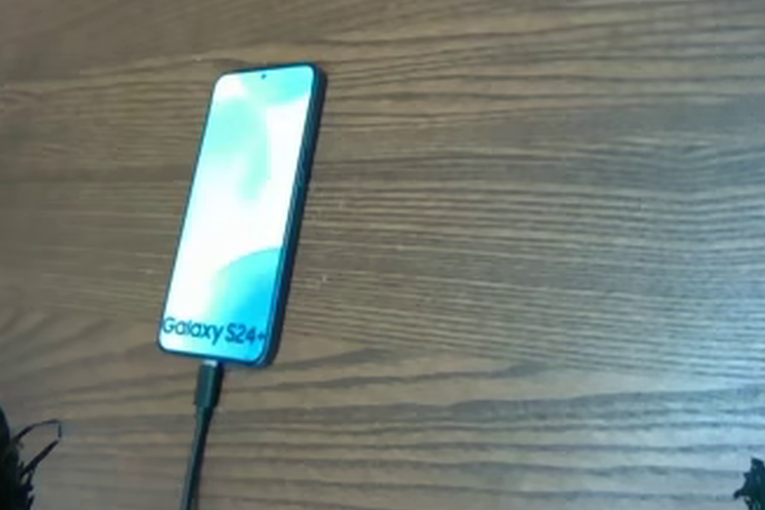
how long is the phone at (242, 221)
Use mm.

158 mm

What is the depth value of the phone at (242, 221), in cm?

39.5 cm

